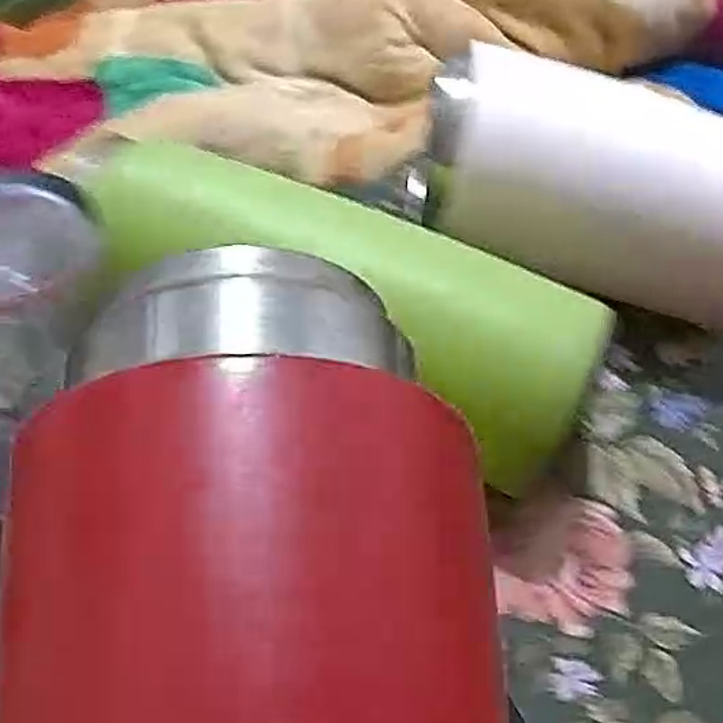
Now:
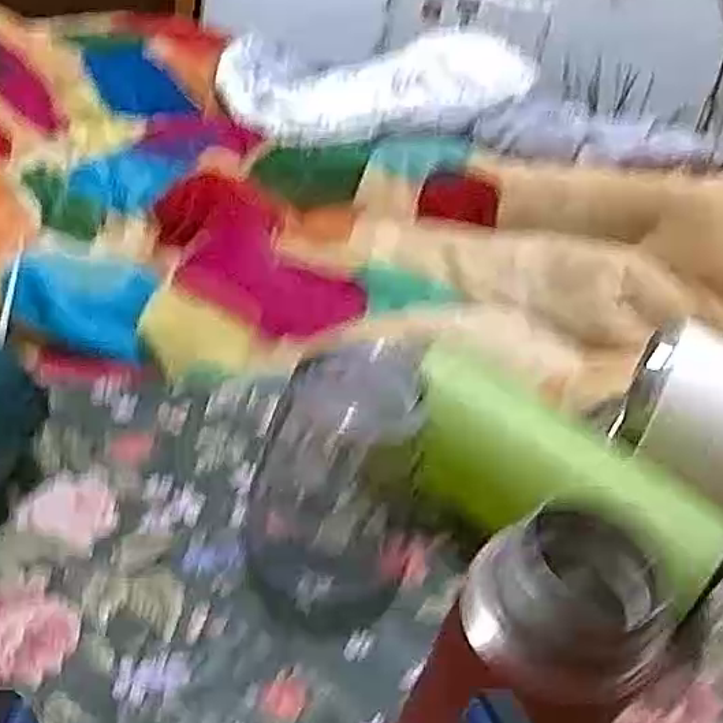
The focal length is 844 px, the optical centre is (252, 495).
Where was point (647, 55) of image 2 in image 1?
out of view
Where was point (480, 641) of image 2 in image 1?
hidden
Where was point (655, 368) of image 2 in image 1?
[454, 110]
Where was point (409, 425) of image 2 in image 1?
[72, 272]
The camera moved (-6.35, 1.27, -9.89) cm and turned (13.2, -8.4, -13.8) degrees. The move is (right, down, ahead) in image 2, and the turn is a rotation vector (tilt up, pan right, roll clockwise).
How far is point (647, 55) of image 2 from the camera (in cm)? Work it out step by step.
Same point in image 1: out of view, so can't triangulate
Depth: about 189.1 cm
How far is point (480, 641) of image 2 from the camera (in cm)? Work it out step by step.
Same point in image 1: hidden, so can't triangulate
Depth: about 21.2 cm
